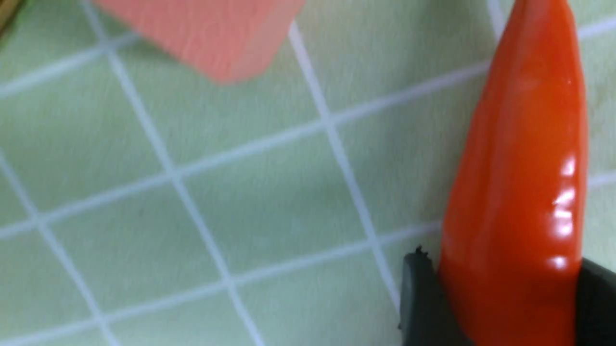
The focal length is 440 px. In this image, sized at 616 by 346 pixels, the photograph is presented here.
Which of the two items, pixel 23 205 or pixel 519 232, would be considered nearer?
pixel 519 232

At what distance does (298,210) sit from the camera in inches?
5.31

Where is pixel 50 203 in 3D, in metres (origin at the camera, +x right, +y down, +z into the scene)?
(-0.087, 0.007, 0.143)

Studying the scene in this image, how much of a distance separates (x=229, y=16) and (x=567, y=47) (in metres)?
0.069

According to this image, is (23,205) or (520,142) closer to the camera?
(520,142)

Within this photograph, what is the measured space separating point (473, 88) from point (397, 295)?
6.8 centimetres

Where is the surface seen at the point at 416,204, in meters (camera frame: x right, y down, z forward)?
(0.029, 0.007, 0.130)

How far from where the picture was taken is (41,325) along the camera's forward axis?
6.25 inches

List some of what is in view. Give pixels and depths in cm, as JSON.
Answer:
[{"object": "pepper", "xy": [519, 192], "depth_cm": 9.3}]

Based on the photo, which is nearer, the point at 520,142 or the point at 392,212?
the point at 520,142

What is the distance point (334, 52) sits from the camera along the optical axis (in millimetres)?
119

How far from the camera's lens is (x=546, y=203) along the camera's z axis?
9.2cm

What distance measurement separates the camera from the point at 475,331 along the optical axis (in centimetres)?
9.9

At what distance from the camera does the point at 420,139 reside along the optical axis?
4.89 inches

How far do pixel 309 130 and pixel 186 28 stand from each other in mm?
49

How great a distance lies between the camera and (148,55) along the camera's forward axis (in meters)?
0.125

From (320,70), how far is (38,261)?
0.382 ft

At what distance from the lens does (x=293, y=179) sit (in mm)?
132
